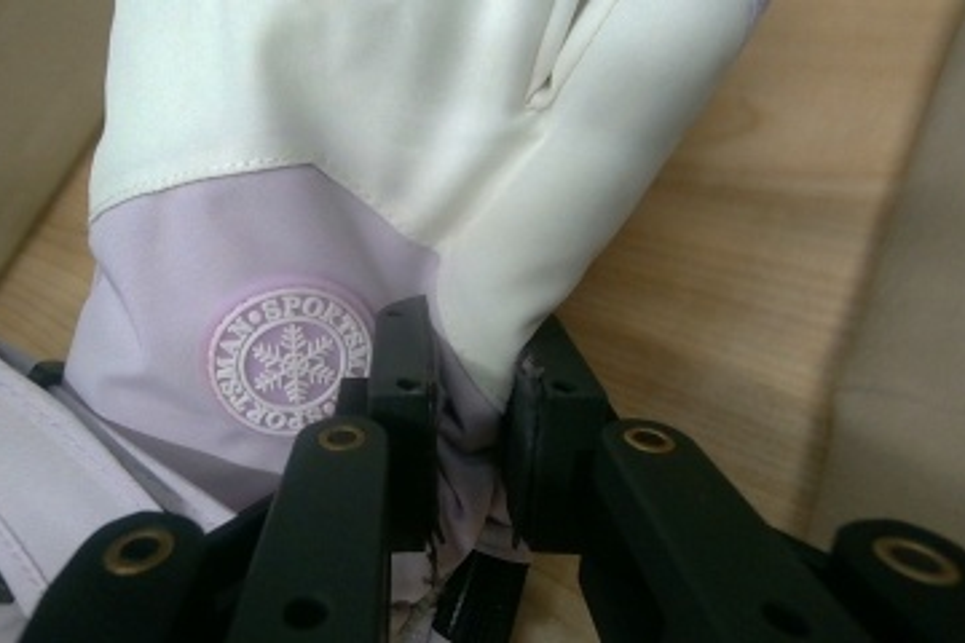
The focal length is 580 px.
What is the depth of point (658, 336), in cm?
13.2
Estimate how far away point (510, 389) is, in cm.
9.1
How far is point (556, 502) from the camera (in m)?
0.08
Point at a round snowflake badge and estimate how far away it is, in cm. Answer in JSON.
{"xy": [290, 363], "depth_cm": 8.9}
